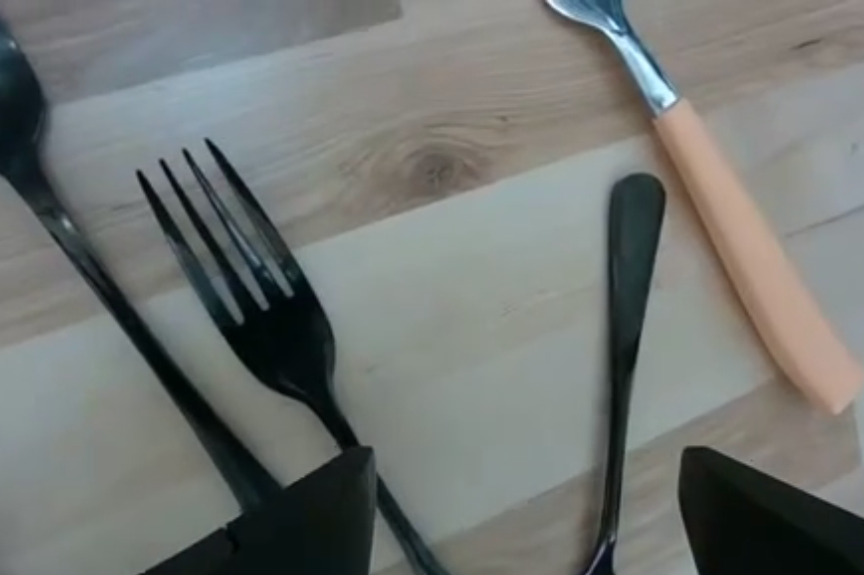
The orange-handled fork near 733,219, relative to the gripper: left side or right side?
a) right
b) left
a
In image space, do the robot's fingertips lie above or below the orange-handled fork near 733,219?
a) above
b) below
b
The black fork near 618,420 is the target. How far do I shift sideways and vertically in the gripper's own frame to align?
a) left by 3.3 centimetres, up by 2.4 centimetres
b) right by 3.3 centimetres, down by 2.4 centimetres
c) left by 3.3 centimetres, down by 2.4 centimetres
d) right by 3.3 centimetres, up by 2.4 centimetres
b
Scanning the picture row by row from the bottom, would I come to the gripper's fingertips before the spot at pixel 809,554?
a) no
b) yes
a
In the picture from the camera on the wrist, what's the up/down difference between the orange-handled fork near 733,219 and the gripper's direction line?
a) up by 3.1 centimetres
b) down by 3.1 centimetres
a
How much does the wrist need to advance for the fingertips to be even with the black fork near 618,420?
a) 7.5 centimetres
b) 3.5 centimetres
a
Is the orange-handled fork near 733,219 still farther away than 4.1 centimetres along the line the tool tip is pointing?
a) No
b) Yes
b
